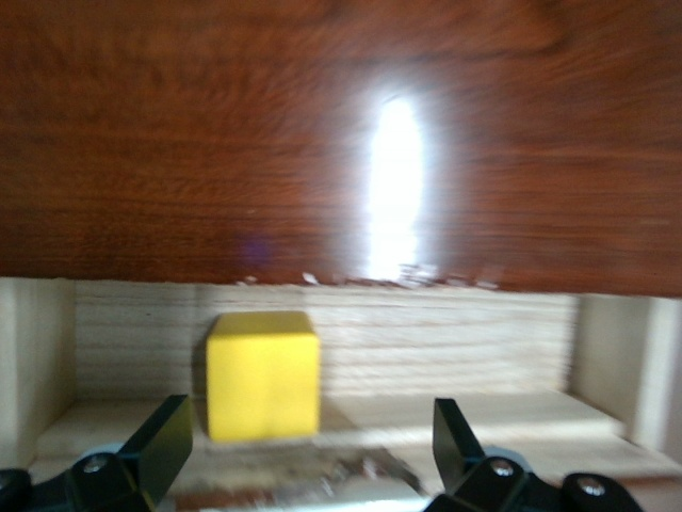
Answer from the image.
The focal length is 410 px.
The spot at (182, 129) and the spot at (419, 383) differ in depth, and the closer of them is the spot at (182, 129).
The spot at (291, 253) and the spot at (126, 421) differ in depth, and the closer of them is the spot at (291, 253).
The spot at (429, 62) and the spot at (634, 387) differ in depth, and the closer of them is the spot at (429, 62).
